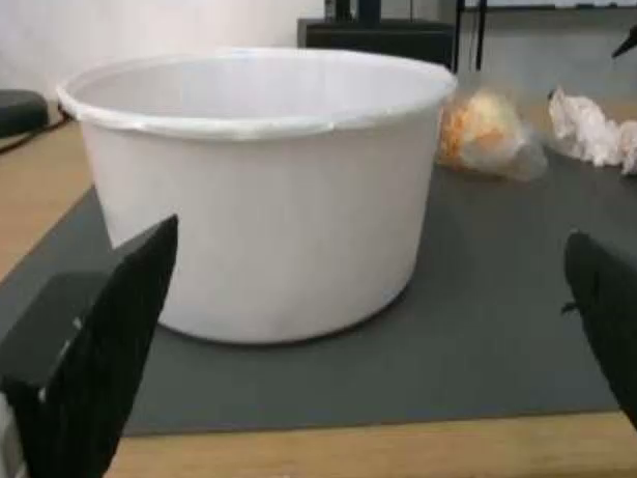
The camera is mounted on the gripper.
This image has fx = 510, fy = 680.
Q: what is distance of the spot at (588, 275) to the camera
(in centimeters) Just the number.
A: 11.7
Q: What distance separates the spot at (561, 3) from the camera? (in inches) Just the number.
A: 109.9
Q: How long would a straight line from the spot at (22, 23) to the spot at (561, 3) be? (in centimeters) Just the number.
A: 281.5
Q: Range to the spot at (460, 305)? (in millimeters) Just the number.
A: 288
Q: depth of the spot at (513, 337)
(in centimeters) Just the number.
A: 26.3
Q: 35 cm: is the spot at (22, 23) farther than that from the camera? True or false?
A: True
